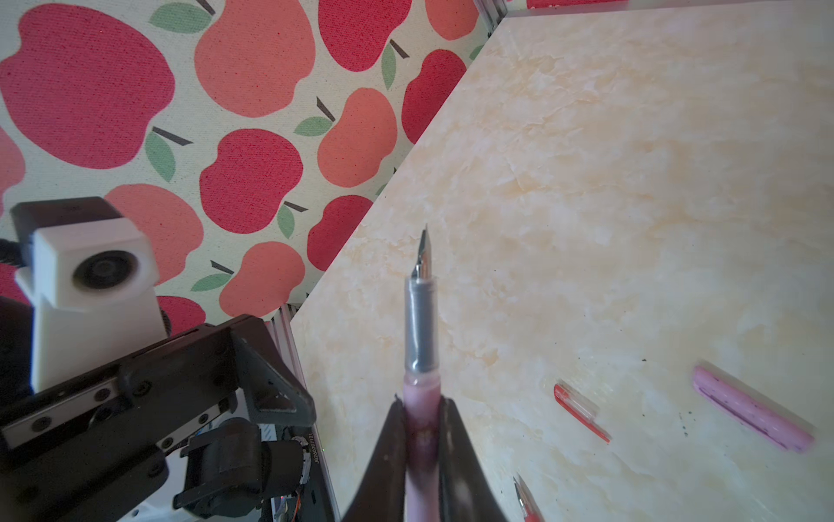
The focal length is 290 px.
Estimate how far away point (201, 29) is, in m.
0.396
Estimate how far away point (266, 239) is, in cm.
57.0
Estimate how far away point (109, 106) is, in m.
0.384
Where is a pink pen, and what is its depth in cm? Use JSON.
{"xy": [421, 383], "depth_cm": 8.7}
